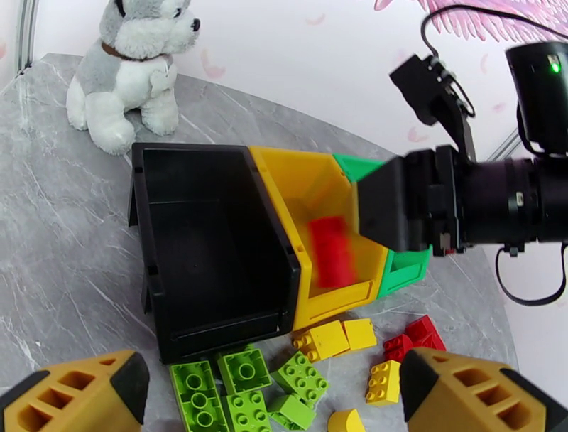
Q1. For the TCP to reach the yellow lego at (383, 392), what translation is needed in the TCP frame? A rough figure will do.
A1. The fingertips need to go 11 cm to the right, 19 cm down and 9 cm forward.

